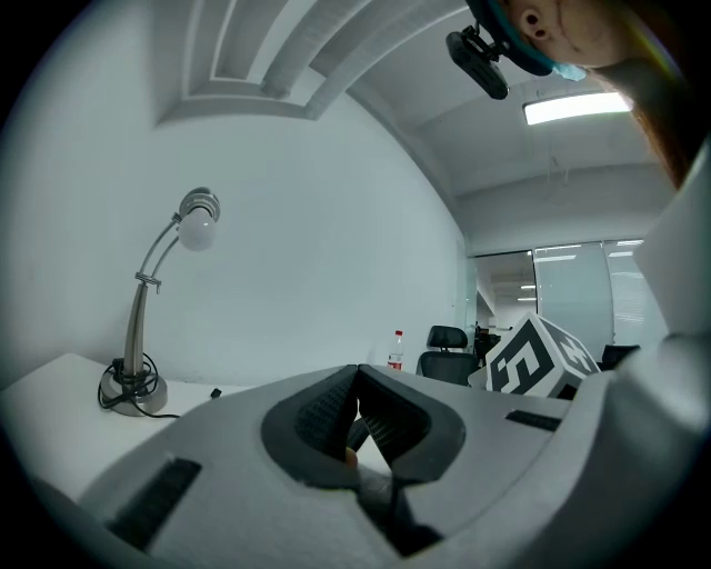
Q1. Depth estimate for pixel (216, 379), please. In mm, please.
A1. Approximately 348 mm.

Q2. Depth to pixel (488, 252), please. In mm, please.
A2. Approximately 2117 mm.

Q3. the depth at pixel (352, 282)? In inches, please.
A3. I'd estimate 27.5 in.

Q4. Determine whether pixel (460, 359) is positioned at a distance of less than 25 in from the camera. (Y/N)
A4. N

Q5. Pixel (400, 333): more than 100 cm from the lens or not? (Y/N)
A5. N

